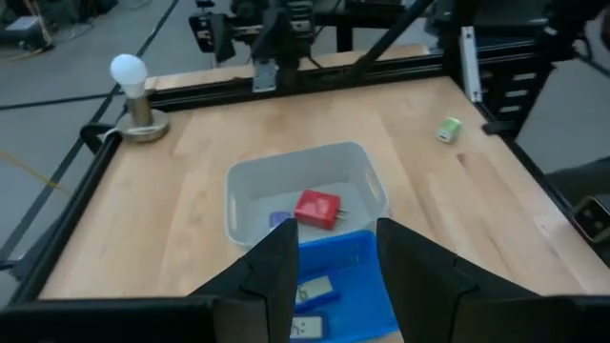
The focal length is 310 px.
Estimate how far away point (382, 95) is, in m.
0.656
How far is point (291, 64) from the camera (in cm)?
67.0
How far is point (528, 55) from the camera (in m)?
0.677
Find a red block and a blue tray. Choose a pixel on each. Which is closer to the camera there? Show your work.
Red block: at (318, 205), depth ≈ 43.4 cm
Blue tray: at (339, 256), depth ≈ 37.8 cm
Compare the depths: 37.8 < 43.4
Closer: blue tray
